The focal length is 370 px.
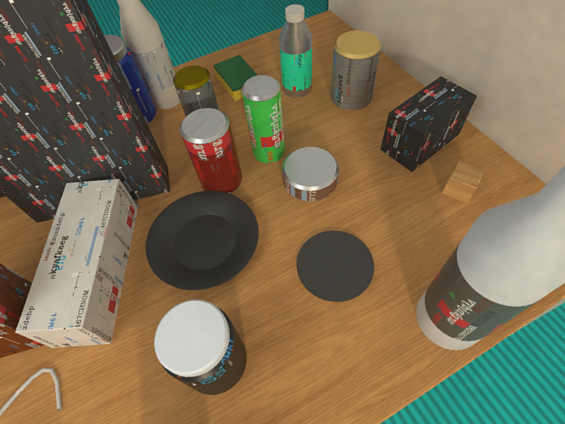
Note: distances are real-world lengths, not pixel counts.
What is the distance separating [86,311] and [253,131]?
0.318m

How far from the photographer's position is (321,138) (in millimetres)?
625

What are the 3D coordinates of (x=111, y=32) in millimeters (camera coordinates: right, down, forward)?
(-1129, -1190, 2446)

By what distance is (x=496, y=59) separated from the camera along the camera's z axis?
0.534 meters

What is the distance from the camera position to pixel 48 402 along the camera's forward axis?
0.423 meters

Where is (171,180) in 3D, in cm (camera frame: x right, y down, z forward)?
(-17.8, -5.1, 59.4)

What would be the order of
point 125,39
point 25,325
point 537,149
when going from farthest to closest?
point 125,39
point 537,149
point 25,325

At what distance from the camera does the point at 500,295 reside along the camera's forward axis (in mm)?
295

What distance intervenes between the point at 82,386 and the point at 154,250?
0.586 feet

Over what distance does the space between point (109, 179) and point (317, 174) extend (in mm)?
297

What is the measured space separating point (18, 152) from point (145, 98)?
0.237 meters

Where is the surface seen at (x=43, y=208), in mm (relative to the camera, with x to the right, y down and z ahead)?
(-351, -5, 542)

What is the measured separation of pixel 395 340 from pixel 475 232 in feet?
0.644

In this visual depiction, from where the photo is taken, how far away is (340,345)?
1.440ft

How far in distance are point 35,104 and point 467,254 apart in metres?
0.465

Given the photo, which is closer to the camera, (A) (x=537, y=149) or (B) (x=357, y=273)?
(B) (x=357, y=273)

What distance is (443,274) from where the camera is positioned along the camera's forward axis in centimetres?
36.5

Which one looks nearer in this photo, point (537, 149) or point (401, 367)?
point (401, 367)

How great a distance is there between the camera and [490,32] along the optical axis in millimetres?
525

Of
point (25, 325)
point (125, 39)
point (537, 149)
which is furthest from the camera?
point (125, 39)

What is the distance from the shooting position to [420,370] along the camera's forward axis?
1.373ft

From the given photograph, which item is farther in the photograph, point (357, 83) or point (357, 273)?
point (357, 83)

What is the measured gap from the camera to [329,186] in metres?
0.535
